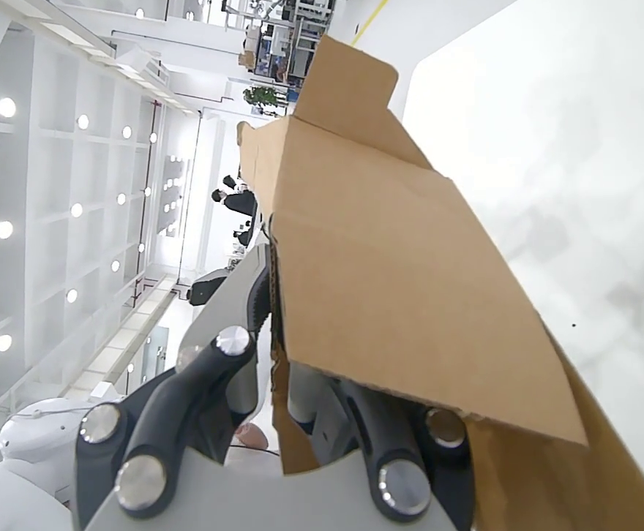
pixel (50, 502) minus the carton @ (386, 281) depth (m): 0.3
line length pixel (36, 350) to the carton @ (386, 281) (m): 5.8
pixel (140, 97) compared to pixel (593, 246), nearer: pixel (593, 246)
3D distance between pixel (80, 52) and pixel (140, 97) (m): 1.7
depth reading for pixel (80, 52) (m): 3.9
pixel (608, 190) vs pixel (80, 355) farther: pixel (80, 355)
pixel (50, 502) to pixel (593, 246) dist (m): 0.6
